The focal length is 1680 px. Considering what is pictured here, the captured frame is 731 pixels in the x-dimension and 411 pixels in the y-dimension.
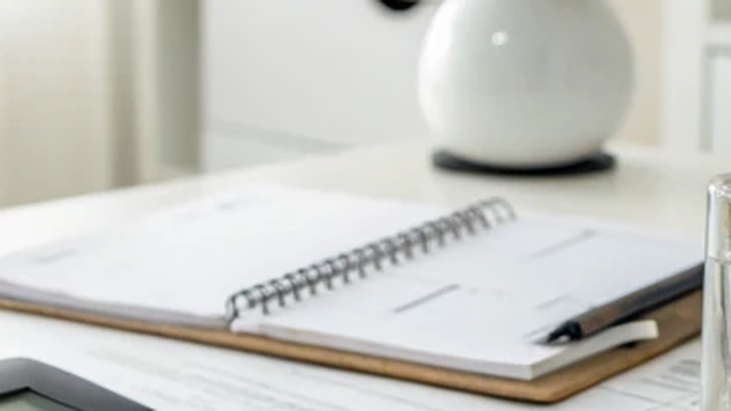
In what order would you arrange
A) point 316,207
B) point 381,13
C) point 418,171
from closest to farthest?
point 316,207
point 418,171
point 381,13

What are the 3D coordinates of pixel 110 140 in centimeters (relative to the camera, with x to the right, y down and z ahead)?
(-37, -9, 244)

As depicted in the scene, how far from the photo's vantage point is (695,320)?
809 millimetres

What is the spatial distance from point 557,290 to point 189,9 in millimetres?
1597

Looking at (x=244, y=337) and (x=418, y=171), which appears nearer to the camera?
(x=244, y=337)

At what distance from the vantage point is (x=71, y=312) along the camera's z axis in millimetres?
842

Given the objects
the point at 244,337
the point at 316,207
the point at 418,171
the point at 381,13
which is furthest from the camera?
the point at 381,13

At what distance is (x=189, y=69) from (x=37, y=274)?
1.52m

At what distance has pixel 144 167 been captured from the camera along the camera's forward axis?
7.65 feet

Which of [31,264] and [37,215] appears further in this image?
[37,215]

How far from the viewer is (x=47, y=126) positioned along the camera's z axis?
2378 mm

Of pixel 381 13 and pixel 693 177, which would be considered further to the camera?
pixel 381 13

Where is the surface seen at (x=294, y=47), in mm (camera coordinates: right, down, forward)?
(-91, -202, 2173)

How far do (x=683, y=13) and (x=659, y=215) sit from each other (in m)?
0.69

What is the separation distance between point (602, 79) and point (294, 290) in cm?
42

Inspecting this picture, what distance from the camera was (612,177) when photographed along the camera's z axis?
121 centimetres

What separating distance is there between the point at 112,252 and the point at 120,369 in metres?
0.18

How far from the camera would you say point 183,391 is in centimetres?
72

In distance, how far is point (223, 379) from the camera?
29.3 inches

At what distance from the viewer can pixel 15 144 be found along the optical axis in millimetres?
2345

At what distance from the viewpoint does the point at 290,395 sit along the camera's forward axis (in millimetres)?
721

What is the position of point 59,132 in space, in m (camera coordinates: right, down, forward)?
(-0.43, -0.10, 2.40)

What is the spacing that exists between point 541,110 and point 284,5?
1.05 metres
